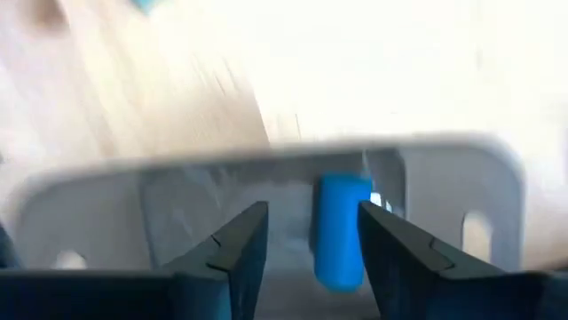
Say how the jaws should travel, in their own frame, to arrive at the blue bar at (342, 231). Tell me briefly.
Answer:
The fingertips need to go 24 mm to the right, 47 mm down and 55 mm forward.
